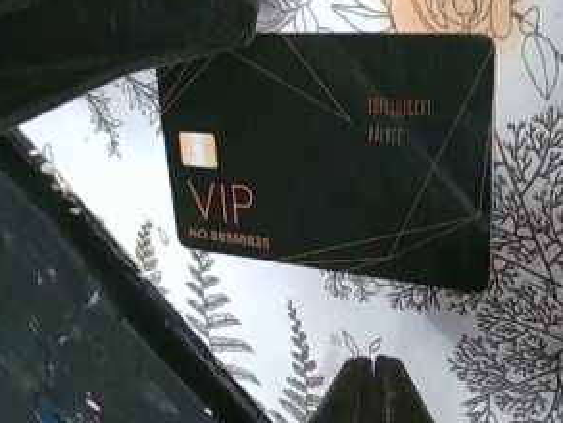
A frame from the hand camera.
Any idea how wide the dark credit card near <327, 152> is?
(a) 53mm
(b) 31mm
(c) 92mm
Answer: a
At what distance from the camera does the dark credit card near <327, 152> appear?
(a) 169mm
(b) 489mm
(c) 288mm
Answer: a
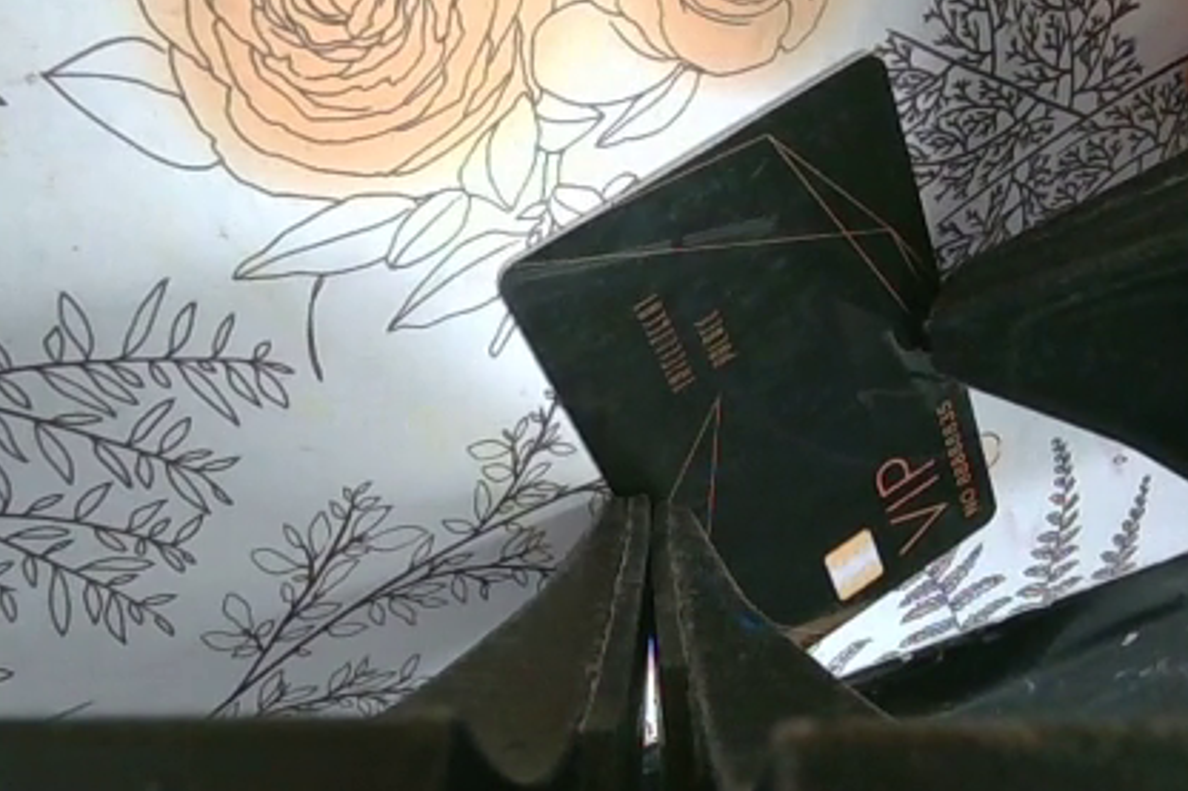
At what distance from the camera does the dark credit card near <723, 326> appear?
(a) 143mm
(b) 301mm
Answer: a
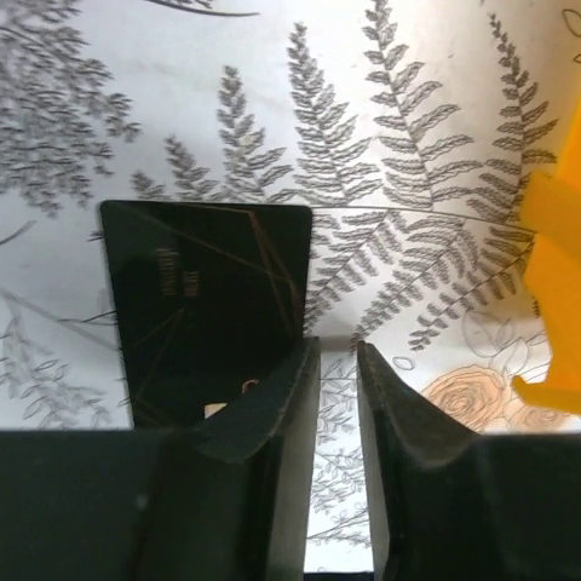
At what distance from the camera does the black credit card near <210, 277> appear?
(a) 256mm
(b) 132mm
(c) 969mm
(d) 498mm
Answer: b
